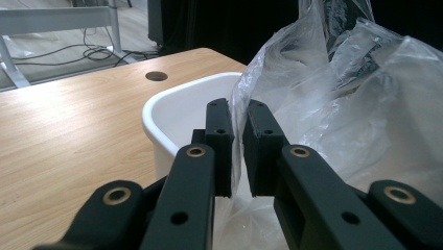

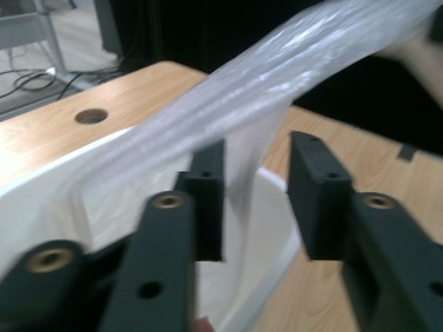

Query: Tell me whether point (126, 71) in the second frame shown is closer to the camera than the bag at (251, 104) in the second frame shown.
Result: no
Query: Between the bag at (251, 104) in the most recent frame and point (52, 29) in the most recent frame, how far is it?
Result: 7 feet
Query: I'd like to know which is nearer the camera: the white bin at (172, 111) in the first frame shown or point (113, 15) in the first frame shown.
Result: the white bin at (172, 111) in the first frame shown
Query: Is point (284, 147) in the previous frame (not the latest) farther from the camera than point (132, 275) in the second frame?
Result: yes
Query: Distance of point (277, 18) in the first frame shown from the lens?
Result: 4 feet
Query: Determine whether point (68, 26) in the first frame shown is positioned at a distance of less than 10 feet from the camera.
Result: yes
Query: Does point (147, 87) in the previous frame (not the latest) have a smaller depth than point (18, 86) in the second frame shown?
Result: yes
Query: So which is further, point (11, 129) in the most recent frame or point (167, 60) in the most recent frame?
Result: point (167, 60) in the most recent frame
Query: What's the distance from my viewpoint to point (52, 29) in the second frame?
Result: 6 feet
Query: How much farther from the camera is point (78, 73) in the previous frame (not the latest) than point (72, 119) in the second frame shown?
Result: 4 feet
